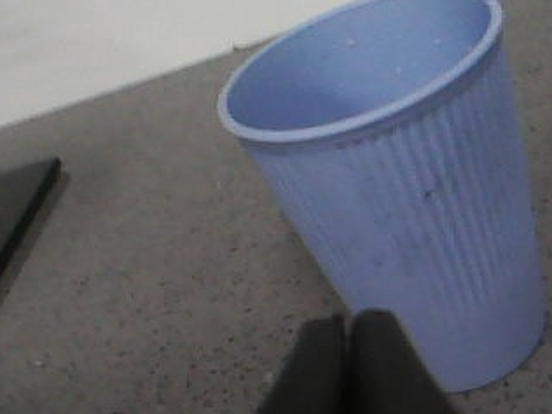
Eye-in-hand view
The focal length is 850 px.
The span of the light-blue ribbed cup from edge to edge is 2.6 in.
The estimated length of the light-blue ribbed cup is 4.7 in.
